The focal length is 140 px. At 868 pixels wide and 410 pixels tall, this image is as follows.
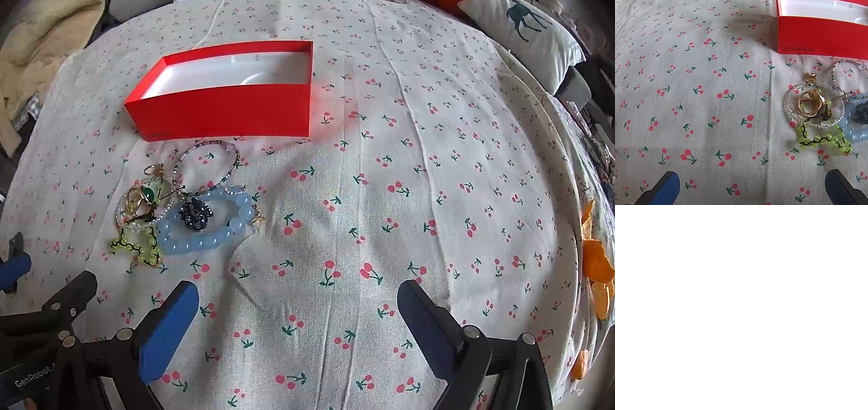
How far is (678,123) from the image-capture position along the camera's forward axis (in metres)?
0.180

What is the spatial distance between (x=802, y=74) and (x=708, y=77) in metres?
0.111

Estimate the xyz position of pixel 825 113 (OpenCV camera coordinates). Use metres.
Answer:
(0.086, 0.010, 0.161)

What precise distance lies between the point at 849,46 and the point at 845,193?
18.0cm

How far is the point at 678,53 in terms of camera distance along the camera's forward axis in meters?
0.229

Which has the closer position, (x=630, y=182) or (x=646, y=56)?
(x=630, y=182)

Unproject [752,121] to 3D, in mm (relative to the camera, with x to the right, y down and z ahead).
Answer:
(11, 19, 167)

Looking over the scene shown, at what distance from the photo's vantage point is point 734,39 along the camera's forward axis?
0.734ft

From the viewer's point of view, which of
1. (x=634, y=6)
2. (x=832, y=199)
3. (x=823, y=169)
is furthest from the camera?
(x=634, y=6)

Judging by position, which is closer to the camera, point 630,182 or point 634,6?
point 630,182

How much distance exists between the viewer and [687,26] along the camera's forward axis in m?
0.262

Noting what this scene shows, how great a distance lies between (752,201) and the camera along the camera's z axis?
0.415ft

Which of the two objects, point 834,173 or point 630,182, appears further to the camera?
point 630,182

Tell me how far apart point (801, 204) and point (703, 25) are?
0.893 ft

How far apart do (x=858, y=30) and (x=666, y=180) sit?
0.235m

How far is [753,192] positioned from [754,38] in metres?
0.188

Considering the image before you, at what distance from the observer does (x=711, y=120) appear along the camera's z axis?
6.90 inches

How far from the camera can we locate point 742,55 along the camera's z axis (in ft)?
0.683

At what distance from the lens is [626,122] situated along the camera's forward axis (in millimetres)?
195

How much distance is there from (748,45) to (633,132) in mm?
186

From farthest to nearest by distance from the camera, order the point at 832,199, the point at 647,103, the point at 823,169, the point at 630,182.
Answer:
the point at 647,103, the point at 630,182, the point at 823,169, the point at 832,199

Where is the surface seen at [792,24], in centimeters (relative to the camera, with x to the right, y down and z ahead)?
(5.5, -8.9, 17.0)

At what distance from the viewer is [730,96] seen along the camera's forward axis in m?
0.186
